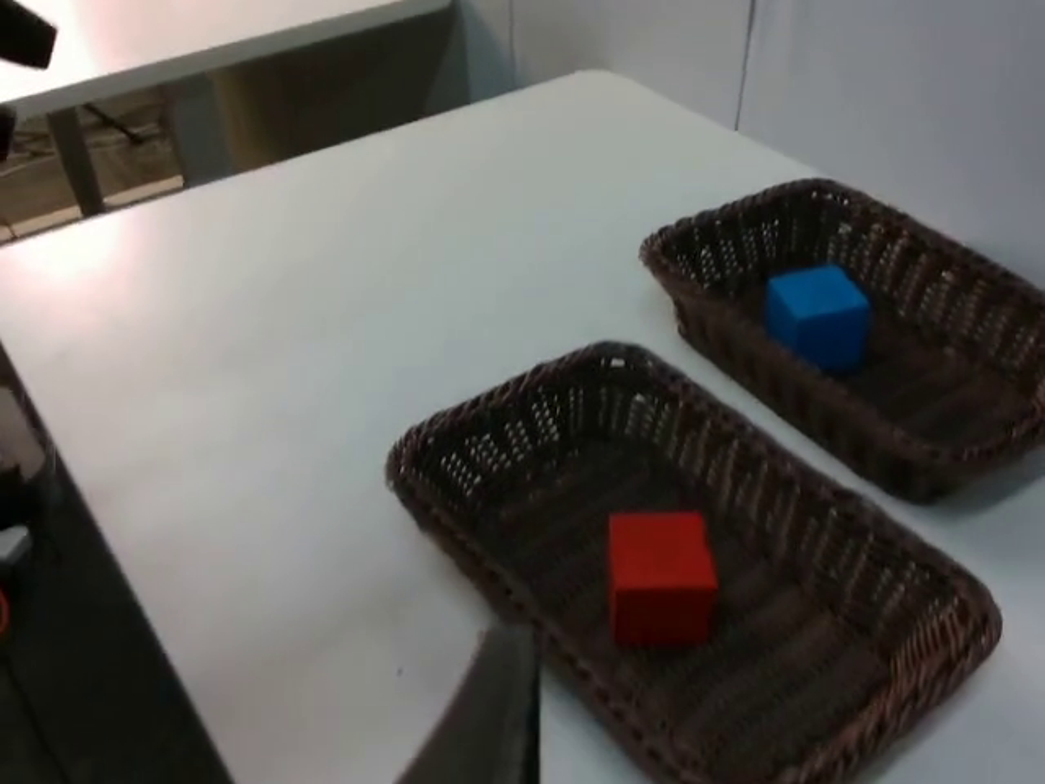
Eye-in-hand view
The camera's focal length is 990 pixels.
If a tape measure were stretched from the red cube near column 662, row 567 to the wicker weave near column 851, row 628, which way would it unroll in the image, right or left? right
Compared with the wicker weave, which side edge of the frame is the red cube near column 662, row 567 farther from, left or right? right
Pushing it away from the image centre, which direction does the blue cube near column 818, row 314 go: right or left? right
